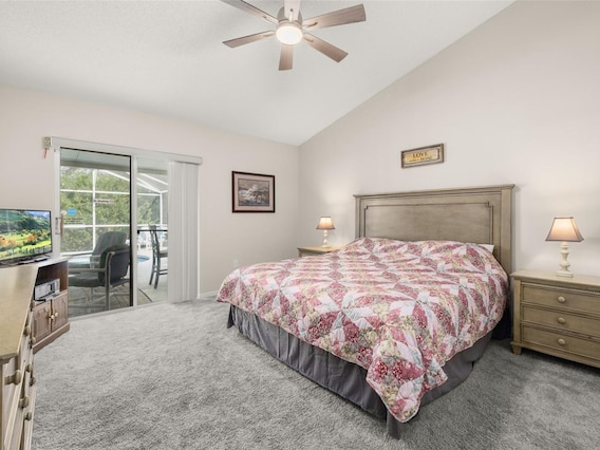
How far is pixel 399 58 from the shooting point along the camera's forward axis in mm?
3543

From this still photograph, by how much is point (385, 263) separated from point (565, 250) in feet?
5.05

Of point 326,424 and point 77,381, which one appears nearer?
point 326,424

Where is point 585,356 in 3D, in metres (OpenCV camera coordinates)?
(2.14, 0.98, 2.16)

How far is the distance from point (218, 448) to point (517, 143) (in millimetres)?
3553

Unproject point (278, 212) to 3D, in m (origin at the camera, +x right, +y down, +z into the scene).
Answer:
(-0.36, -0.21, 5.27)

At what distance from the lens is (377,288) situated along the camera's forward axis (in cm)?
207

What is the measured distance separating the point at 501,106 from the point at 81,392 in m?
4.39

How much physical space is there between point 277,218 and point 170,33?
10.1ft

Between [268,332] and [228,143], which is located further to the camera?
[228,143]

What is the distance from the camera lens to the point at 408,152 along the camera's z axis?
3851 millimetres

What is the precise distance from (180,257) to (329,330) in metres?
2.96

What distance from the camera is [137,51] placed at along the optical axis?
289cm

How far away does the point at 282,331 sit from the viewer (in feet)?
7.98

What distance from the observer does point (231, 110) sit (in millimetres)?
4110

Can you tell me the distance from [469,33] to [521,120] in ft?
3.98

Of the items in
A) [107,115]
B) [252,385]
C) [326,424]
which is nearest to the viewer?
[326,424]

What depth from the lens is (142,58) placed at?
2.99 meters

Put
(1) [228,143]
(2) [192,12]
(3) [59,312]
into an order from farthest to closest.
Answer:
(1) [228,143] > (3) [59,312] > (2) [192,12]

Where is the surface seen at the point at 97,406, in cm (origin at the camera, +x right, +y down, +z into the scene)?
(-125, 113, 194)

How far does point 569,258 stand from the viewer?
2.64 meters

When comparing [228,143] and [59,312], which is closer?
[59,312]

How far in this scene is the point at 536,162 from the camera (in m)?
2.83
